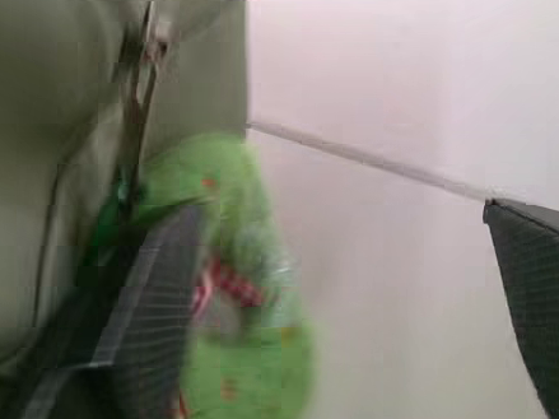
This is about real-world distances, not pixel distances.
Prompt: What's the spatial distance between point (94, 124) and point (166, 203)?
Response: 26 millimetres.

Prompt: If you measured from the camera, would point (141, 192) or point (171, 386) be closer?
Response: Point (171, 386).

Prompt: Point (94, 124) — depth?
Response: 90 millimetres.

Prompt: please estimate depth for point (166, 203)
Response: 110 millimetres.

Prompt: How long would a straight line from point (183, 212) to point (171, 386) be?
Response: 28 millimetres.

